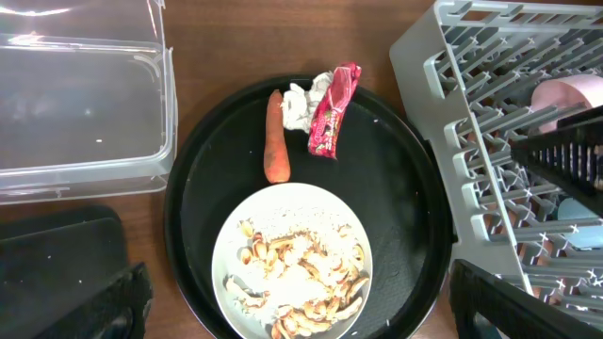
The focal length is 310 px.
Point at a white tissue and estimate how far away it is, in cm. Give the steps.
Position in the image: (300, 102)
Edges: (289, 91), (318, 104)
Size in pixels = sqrt((318 - 289)^2 + (104 - 91)^2) = 32 px
Actual size ≈ 4.2 cm
Depth = focal length * actual size / size in pixels = 310 * 4.2 / 32 = 40.7 cm
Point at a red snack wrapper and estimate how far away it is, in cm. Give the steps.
Position in the image: (330, 112)
Edges: (319, 155), (346, 63)
Size in pixels = sqrt((346 - 319)^2 + (155 - 63)^2) = 96 px
Actual size ≈ 12.9 cm
Depth = focal length * actual size / size in pixels = 310 * 12.9 / 96 = 41.7 cm
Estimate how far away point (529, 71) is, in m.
0.54
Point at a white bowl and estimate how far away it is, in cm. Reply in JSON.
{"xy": [285, 196], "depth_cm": 36.6}
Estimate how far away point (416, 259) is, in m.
0.41
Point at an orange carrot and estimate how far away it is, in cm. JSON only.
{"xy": [277, 169], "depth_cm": 36.3}
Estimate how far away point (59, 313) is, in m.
0.06
